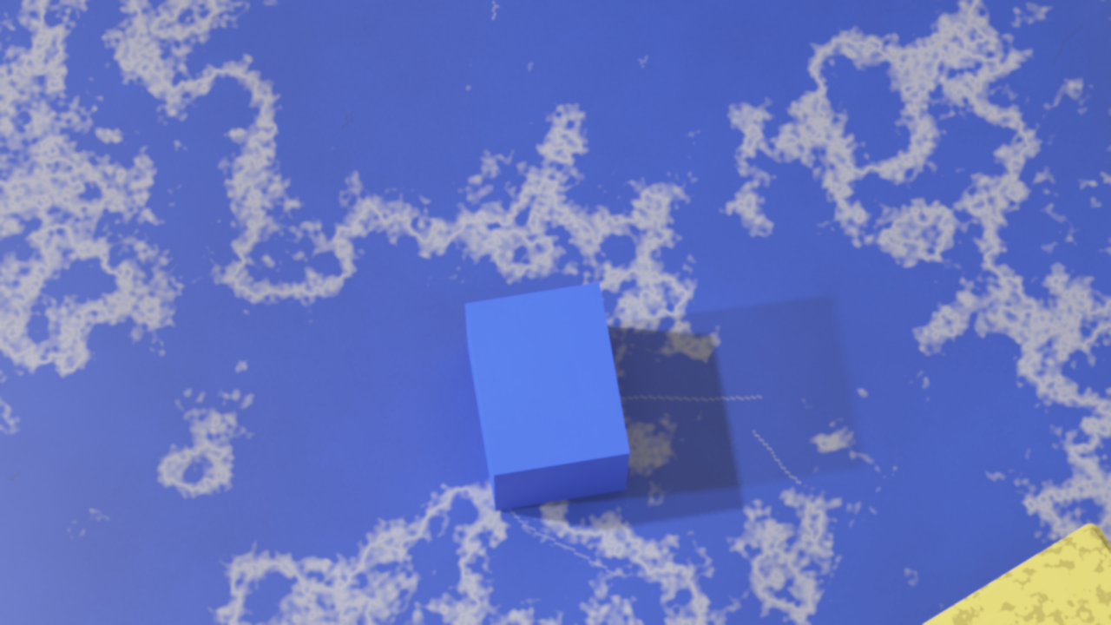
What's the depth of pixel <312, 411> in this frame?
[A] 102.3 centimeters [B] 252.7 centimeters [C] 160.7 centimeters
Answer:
A
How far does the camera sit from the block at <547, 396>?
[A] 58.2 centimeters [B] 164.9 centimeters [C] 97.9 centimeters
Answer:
C
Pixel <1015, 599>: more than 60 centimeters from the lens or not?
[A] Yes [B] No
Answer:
A
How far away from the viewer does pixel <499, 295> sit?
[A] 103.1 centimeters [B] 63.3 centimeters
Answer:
A
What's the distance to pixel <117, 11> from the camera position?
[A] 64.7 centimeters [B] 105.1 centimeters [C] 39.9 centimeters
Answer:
B
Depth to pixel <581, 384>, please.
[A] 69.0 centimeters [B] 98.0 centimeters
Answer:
B
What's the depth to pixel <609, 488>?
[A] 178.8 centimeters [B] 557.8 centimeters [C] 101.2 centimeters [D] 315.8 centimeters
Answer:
C
